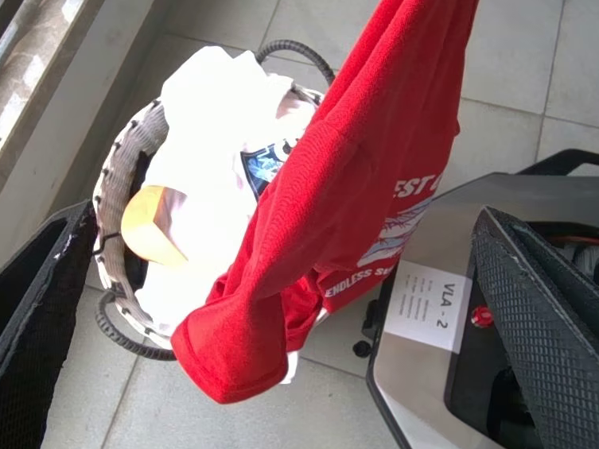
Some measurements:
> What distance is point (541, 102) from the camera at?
111 cm.
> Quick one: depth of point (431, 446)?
64 cm.
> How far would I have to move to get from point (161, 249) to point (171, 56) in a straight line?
69 cm.
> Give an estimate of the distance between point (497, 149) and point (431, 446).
64 cm.
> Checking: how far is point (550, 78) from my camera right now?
113 cm.
